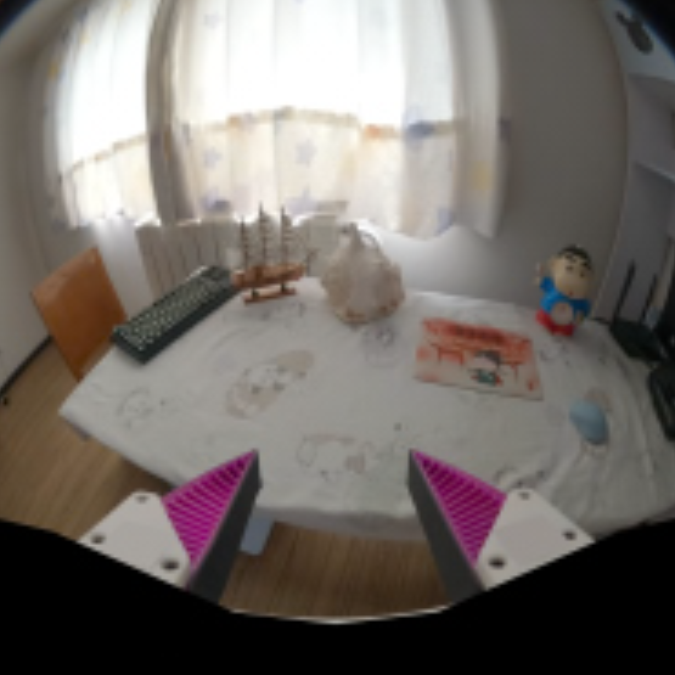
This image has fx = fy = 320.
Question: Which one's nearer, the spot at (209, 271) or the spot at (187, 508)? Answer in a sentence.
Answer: The spot at (209, 271) and the spot at (187, 508) differ in depth, and the closer of them is the spot at (187, 508).

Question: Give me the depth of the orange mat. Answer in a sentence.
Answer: The orange mat has a depth from the camera of 23.7 in.

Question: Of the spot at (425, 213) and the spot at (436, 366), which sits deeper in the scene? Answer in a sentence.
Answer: Measured from the camera, the farther of the spot at (425, 213) and the spot at (436, 366) is the spot at (425, 213).

